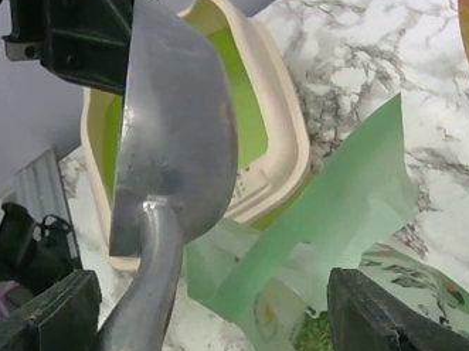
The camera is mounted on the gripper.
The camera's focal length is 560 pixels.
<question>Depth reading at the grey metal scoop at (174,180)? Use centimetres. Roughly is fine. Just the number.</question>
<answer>17</answer>
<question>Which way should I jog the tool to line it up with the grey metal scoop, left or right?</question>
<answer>left</answer>
